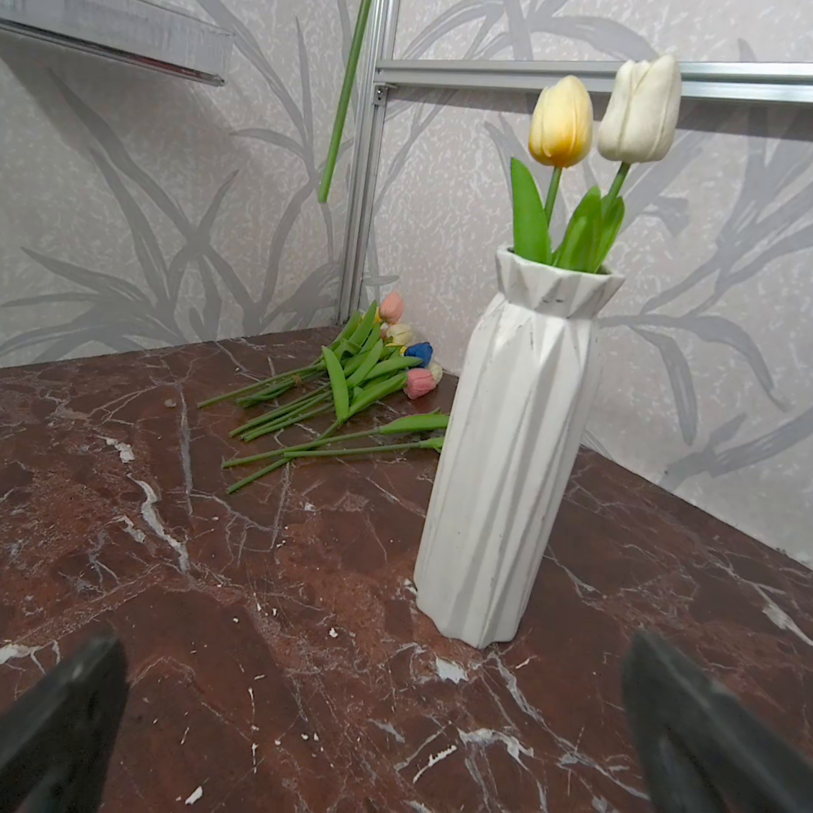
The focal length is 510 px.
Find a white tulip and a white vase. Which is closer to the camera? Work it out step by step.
White tulip: pixel (634, 137), depth ≈ 23.8 cm
White vase: pixel (529, 371), depth ≈ 28.3 cm
Depths: 23.8 < 28.3
Closer: white tulip
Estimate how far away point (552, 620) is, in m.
0.376
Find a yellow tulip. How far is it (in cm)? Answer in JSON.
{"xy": [559, 144], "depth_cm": 28.5}
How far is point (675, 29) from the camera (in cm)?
53.9
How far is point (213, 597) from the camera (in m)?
0.348
